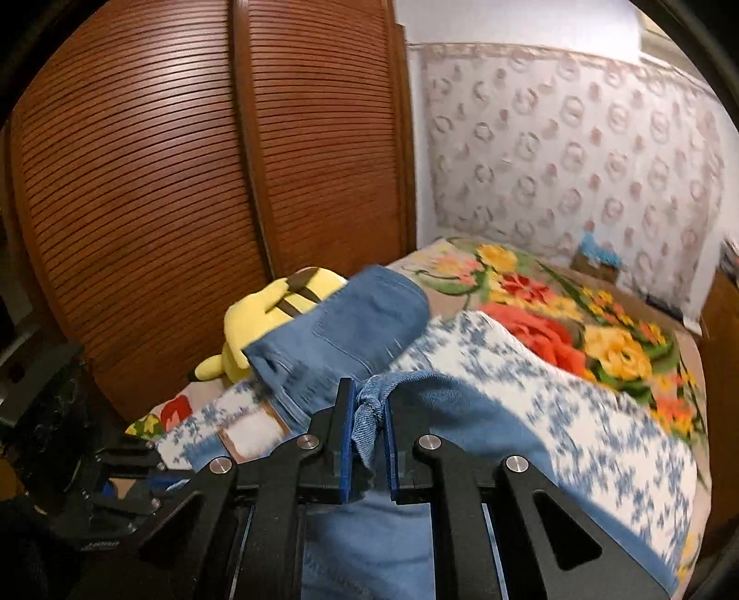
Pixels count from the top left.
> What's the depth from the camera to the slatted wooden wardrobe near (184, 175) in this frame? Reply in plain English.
The slatted wooden wardrobe near (184, 175) has a depth from the camera of 0.55 m.
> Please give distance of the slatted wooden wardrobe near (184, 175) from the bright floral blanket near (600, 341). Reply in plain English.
The real-world distance between the slatted wooden wardrobe near (184, 175) and the bright floral blanket near (600, 341) is approximately 1.35 m.
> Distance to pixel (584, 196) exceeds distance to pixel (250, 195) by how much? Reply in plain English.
The extra depth of pixel (584, 196) over pixel (250, 195) is 0.63 m.
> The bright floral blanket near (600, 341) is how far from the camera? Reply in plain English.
The estimated depth of the bright floral blanket near (600, 341) from the camera is 0.77 m.
